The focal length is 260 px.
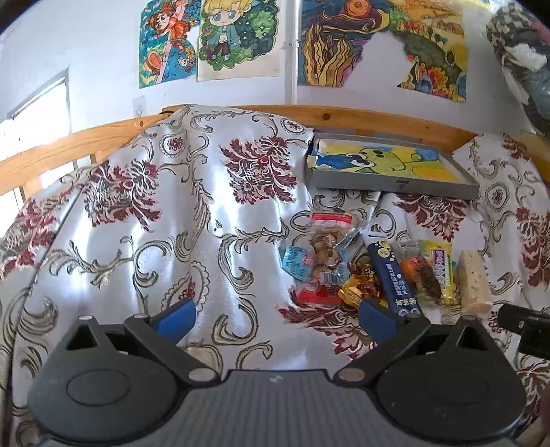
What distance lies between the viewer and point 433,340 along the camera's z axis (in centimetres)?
7.6

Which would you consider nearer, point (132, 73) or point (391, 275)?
point (391, 275)

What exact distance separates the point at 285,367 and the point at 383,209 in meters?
0.324

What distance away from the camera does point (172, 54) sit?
631 mm

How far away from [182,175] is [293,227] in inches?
8.29

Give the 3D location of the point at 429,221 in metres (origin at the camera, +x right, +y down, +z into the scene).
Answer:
(0.263, -0.030, 0.387)

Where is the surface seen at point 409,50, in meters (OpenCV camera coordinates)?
(0.387, -0.552, 0.516)

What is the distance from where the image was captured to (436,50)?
0.492m

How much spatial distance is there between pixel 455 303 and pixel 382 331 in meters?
0.242

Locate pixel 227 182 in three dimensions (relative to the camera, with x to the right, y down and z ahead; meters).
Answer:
(-0.081, -0.090, 0.400)

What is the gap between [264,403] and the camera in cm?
4.9

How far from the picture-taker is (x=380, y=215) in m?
0.401

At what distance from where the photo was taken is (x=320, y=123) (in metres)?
0.625

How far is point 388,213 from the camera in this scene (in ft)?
1.314

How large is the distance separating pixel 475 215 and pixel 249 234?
1.368 ft

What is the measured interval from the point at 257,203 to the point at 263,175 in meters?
0.069

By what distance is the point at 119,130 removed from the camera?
0.462 meters

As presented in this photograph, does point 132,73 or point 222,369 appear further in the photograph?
point 132,73

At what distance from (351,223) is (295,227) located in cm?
9.1

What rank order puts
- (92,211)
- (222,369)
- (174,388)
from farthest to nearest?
(92,211), (222,369), (174,388)

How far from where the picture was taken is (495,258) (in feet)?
1.032

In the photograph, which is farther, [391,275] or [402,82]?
[402,82]

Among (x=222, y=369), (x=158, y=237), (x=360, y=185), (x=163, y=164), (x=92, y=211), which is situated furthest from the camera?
(x=360, y=185)
